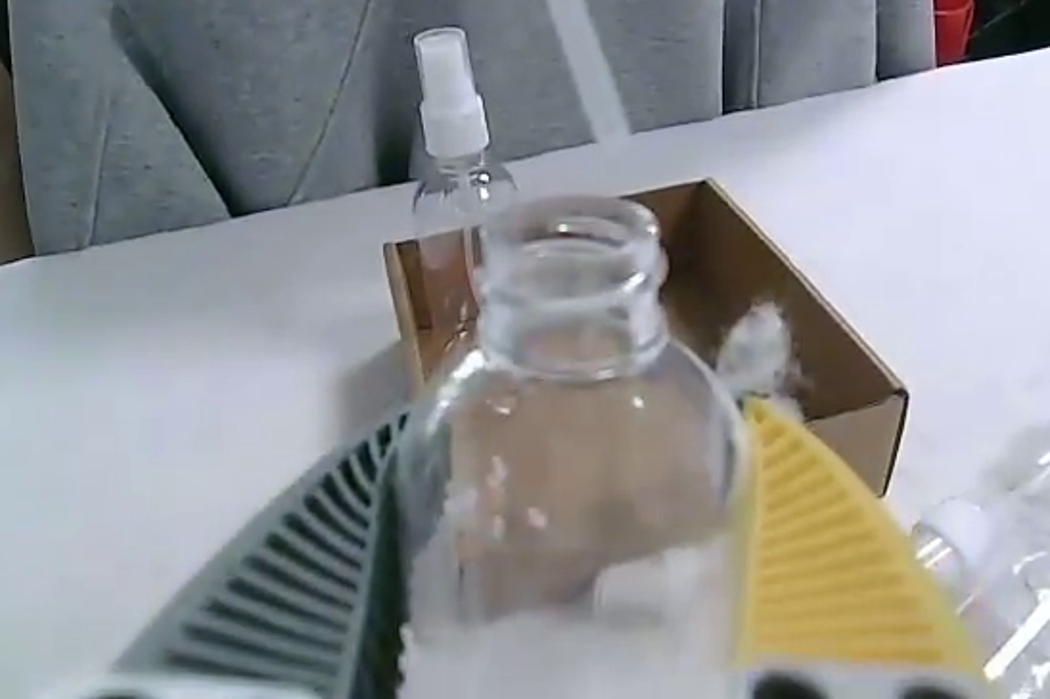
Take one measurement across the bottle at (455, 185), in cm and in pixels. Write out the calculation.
Real size ≈ 3.8 cm
Endpoints: (418, 185), (514, 185)
Size in pixels = 514 − 418 = 96 px
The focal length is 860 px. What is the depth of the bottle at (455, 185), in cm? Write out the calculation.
Depth = focal length × real size / size in pixels = 860 × 3.8 / 96 = 34.0 cm
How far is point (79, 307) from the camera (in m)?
0.45
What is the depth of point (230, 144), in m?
0.51
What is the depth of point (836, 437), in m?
0.29
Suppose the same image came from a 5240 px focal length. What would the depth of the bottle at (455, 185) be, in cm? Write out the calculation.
Depth = focal length × real size / size in pixels = 5240 × 3.8 / 96 = 207.4 cm
